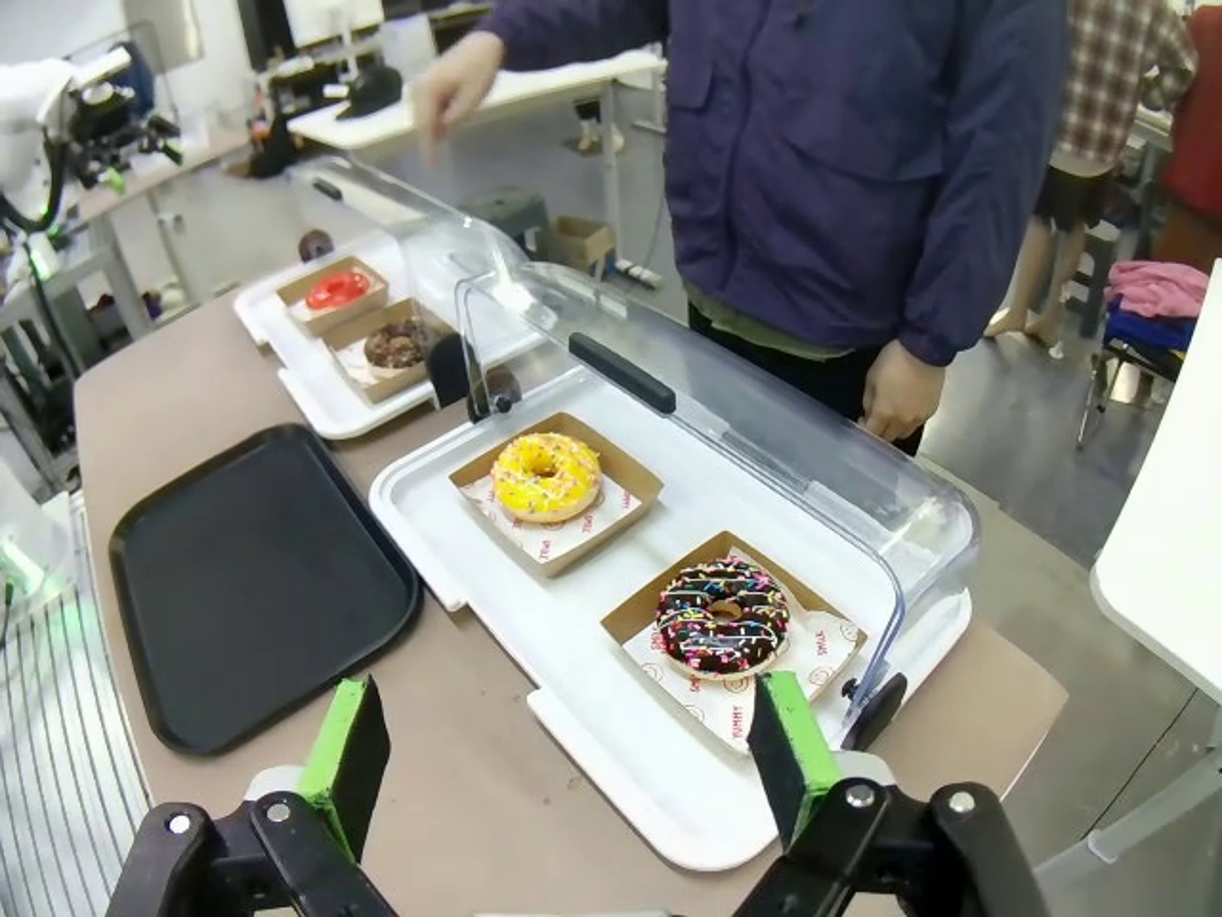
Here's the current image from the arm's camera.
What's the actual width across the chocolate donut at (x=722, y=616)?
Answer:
9.0 centimetres
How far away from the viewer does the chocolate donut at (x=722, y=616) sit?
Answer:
46.6 centimetres
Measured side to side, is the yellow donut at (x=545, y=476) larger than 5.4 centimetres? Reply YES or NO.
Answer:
YES
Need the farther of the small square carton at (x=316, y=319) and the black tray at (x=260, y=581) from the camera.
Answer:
The small square carton
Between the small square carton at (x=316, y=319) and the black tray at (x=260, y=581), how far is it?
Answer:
40.4 centimetres
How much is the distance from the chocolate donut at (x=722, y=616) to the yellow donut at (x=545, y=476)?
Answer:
21.3 centimetres
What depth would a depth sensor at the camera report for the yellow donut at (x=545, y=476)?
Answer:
60.1 centimetres
